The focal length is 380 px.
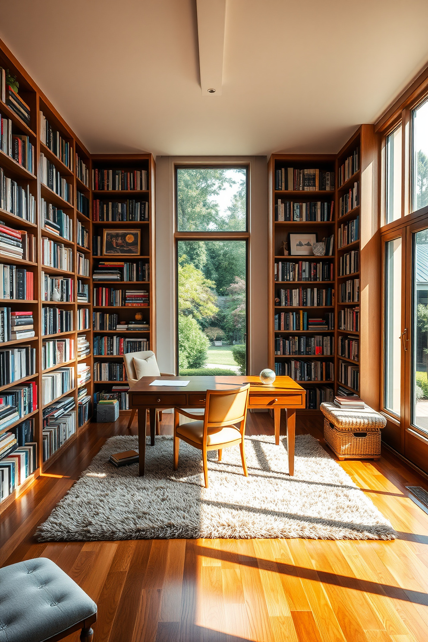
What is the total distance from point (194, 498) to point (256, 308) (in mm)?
3011

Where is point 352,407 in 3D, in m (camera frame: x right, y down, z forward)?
(1.38, 0.87, 3.80)

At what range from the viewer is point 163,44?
289 centimetres

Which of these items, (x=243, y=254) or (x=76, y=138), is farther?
(x=243, y=254)

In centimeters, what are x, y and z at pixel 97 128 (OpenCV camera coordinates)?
(-129, -213, 423)

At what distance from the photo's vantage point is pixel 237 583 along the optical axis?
2.03 meters

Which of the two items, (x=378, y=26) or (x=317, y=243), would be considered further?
(x=317, y=243)

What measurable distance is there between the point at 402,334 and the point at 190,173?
3.50 m

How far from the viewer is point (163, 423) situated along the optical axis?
15.6 ft

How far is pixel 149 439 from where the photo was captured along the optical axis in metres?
4.12

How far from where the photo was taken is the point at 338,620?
1.79 meters

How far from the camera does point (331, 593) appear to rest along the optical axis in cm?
196

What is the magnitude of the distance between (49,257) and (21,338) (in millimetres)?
1007

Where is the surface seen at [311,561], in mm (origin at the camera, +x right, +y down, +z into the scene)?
(562, 1388, 2209)

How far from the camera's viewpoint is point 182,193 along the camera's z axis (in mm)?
5355

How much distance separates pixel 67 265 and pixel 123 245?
1077 mm

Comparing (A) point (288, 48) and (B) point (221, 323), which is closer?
(A) point (288, 48)

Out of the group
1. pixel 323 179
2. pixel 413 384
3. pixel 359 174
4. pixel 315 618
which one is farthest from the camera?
pixel 323 179

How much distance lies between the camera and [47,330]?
361 centimetres

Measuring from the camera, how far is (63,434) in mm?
3908

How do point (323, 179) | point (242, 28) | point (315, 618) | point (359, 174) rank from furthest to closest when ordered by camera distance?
point (323, 179), point (359, 174), point (242, 28), point (315, 618)

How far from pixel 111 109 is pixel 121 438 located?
11.2 feet

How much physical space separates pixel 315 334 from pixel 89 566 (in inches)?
157
